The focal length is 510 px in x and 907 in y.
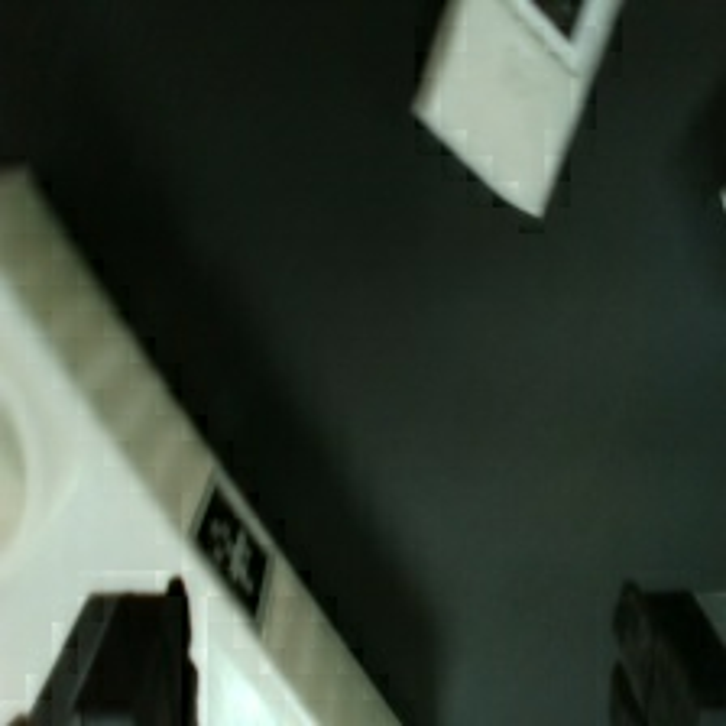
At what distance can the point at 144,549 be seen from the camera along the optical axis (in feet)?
0.52

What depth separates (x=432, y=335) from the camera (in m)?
0.15

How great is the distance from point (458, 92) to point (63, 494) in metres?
0.13

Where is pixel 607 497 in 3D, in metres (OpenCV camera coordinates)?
(0.076, 0.025, 0.164)

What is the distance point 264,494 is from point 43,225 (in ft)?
0.24

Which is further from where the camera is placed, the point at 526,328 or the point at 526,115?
the point at 526,328

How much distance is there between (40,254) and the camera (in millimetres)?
131

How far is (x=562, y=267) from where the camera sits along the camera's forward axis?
0.15m

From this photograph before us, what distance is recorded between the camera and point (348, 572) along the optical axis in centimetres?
16.3

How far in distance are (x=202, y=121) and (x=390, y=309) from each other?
0.06 m

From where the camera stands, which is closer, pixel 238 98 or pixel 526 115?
pixel 526 115

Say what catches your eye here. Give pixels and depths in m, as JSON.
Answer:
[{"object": "tagged white block", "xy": [503, 98], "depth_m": 0.115}]

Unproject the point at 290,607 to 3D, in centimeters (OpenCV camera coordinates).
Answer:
(-2.3, 4.1, 15.0)

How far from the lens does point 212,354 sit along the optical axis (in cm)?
15.1

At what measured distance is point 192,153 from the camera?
0.14 m

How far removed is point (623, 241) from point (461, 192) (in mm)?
49

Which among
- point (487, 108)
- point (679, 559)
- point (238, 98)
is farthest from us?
point (679, 559)

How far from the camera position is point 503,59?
114 mm
